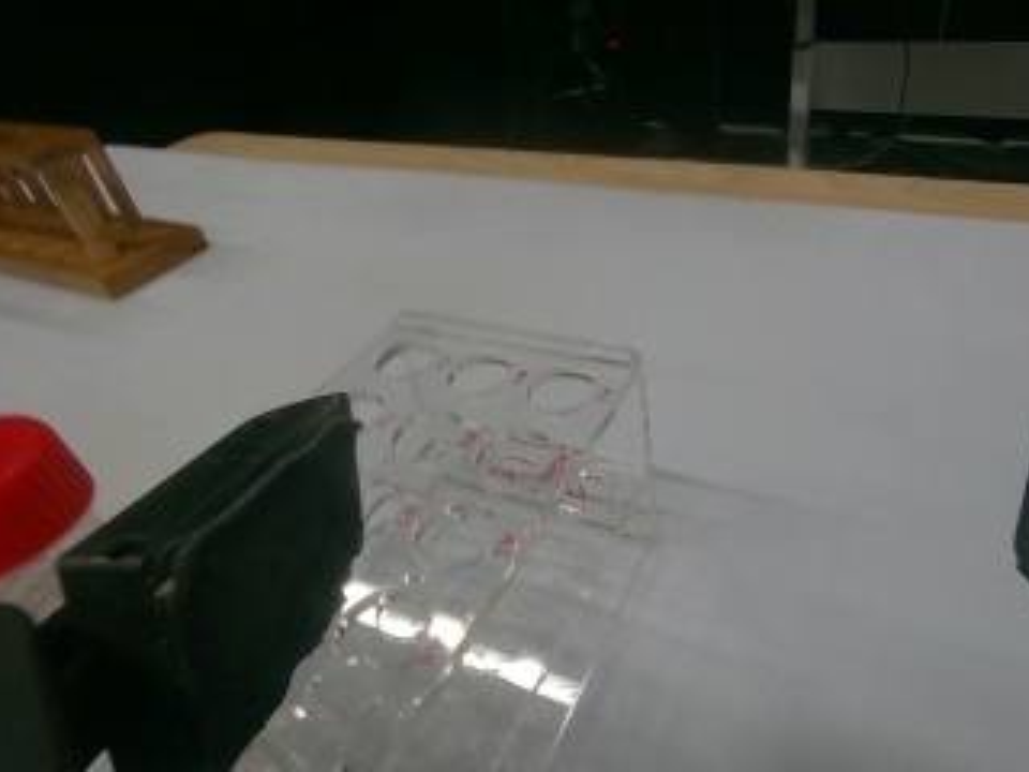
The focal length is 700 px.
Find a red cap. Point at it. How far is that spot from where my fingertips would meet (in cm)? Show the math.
Where the fingertips would meet: pixel (671, 425), depth ~ 11.2 cm
Red cap: pixel (1, 490), depth ~ 8.2 cm
Ahead = object depth - fingertip depth = 8.2 - 11.2 = -3.0 cm
Right of the fingertips ~ -8.1 cm
Down from the fingertips ~ 0.6 cm
Total distance = sqrt(ahead**2 + right**2 + down**2) = sqrt((-3.0)**2 + (-8.1)**2 + 0.6**2) = 8.7 cm
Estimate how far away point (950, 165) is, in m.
1.843
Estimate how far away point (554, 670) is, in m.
0.191
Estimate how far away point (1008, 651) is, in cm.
18.3
